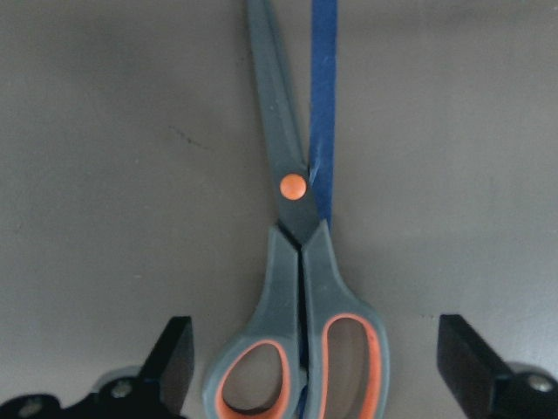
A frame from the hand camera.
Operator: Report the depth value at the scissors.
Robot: 16.6 cm
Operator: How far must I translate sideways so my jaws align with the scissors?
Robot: 0.4 cm to the left
